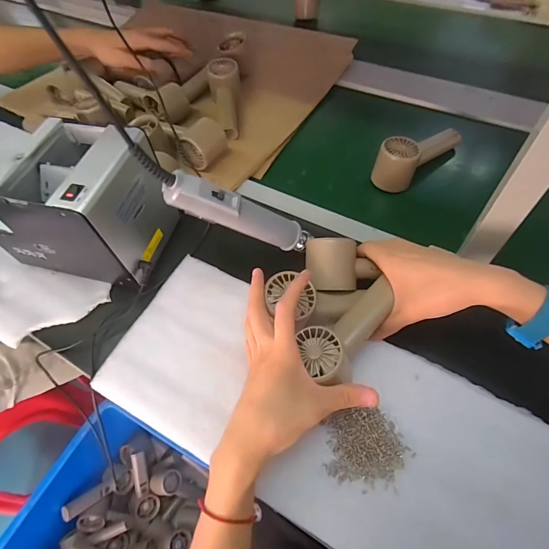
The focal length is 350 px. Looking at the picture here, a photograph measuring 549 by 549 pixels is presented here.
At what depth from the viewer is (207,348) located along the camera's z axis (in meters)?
0.391

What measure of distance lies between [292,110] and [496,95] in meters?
0.351

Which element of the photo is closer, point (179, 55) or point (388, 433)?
point (388, 433)

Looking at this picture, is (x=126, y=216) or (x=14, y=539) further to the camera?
(x=14, y=539)

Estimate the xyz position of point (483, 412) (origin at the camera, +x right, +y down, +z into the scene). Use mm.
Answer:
(200, 132, 334)

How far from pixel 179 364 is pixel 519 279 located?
0.335 m

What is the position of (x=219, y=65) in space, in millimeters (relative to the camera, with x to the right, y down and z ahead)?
(-92, -353, 590)

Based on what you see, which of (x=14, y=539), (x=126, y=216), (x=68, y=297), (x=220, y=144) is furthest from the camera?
(x=14, y=539)

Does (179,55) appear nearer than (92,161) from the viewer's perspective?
No

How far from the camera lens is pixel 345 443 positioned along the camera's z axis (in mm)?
329

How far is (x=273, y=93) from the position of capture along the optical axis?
630mm

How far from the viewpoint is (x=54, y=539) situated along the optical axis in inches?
29.16

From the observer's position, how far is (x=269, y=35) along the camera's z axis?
0.696 meters

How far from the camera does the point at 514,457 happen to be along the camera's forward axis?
0.313m

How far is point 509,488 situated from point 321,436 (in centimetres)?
16.4

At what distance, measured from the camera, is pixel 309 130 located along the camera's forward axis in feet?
1.961

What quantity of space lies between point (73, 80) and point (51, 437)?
0.901 metres

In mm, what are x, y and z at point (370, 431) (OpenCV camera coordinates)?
(91, 149, 331)

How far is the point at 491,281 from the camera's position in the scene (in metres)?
0.292

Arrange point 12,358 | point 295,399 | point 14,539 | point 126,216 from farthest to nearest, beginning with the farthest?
point 14,539, point 12,358, point 126,216, point 295,399

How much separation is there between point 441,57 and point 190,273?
0.764 meters

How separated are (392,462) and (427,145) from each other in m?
0.453

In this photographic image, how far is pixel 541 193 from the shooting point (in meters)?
0.299
